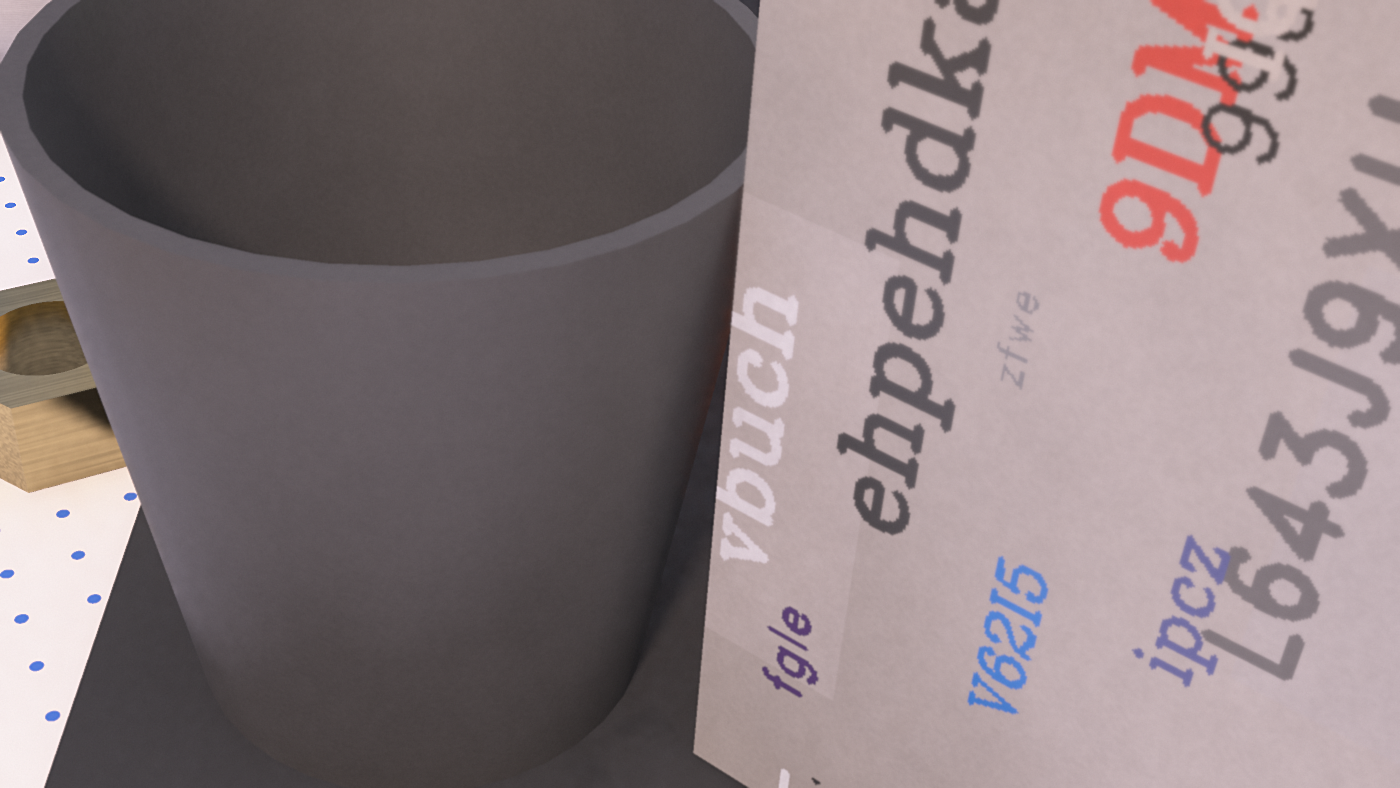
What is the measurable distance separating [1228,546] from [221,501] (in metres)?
0.109

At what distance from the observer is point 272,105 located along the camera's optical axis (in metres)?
0.253

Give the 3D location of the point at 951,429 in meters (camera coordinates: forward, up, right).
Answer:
(0.196, -0.004, 0.027)

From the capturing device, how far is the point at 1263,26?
15.4 cm

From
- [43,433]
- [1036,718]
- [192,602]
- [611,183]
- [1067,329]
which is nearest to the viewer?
[1067,329]

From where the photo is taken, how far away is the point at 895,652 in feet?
0.715

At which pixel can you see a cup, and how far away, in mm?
[398, 423], 194 mm

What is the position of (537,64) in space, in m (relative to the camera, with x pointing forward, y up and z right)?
(0.256, 0.046, -0.022)

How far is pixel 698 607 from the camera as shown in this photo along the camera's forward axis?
277 mm

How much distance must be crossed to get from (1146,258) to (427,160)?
125 millimetres

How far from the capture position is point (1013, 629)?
20.4 cm

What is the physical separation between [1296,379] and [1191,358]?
10 millimetres

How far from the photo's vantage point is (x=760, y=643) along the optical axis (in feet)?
0.764

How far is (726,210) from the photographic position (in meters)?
0.198

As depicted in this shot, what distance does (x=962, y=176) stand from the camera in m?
0.180

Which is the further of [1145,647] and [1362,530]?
[1145,647]
